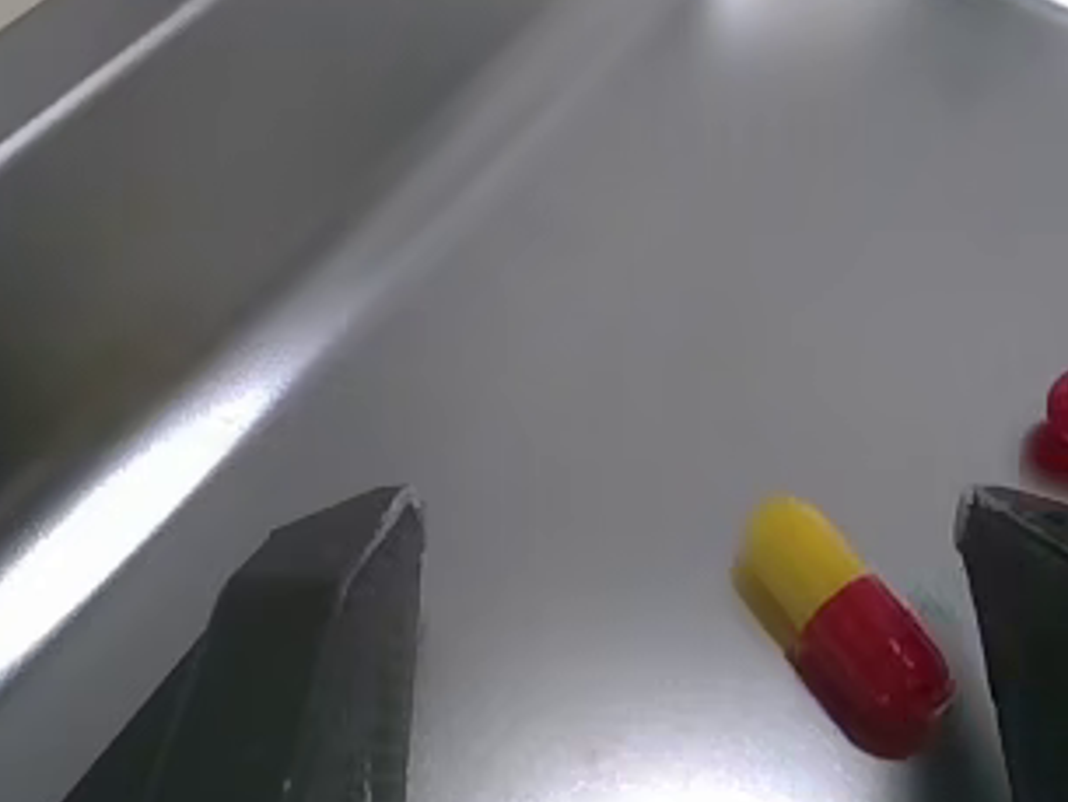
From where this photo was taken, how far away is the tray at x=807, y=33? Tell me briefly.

Around 14.7 centimeters.

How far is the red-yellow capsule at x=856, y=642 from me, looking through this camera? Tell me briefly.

Looks like 10.3 centimeters.

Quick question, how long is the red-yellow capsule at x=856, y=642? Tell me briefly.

2.1 centimeters.

